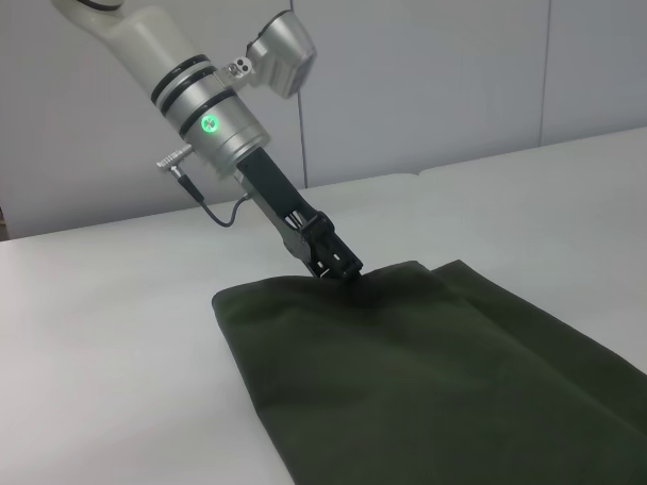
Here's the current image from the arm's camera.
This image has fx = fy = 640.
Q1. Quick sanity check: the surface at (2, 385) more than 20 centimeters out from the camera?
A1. yes

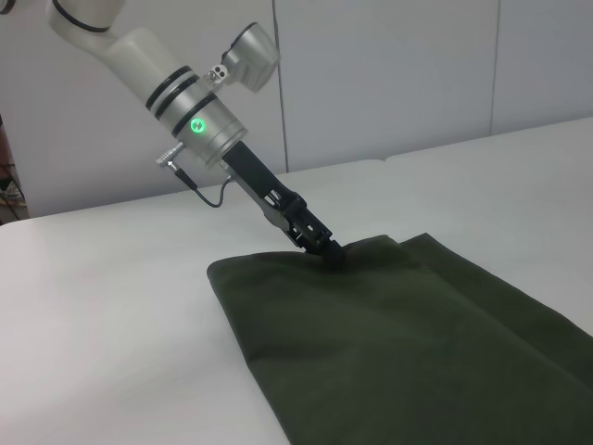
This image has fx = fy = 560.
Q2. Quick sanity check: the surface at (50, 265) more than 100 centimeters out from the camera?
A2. no

